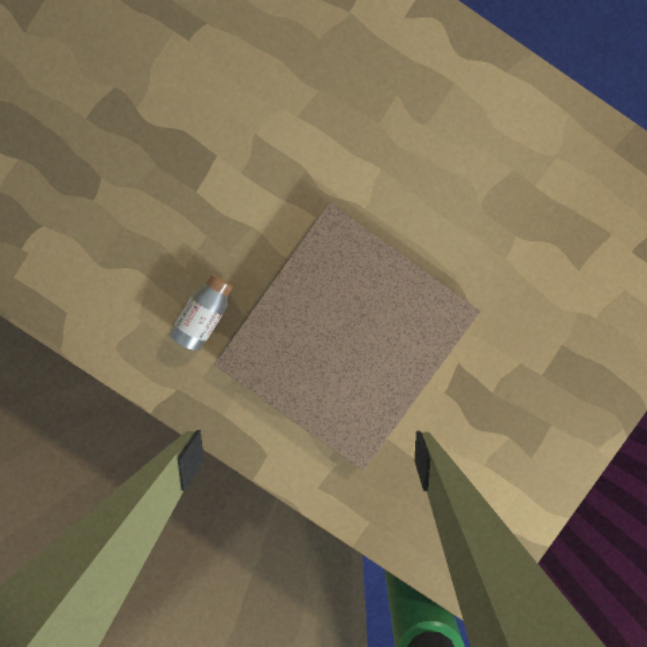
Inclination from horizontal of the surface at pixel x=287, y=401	0°
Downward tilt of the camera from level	85°
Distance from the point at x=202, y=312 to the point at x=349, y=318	176 mm
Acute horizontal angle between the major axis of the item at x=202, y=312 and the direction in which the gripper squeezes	58°
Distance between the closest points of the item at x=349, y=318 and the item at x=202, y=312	26 mm
